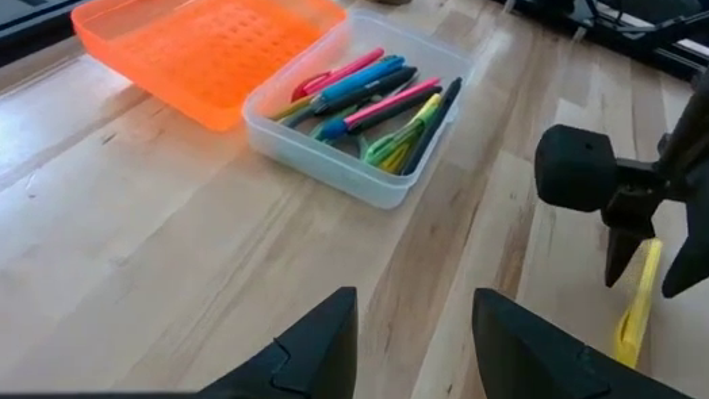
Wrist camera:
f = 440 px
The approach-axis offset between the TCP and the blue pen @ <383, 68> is thirteen inches.
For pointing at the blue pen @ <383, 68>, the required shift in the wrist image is up.
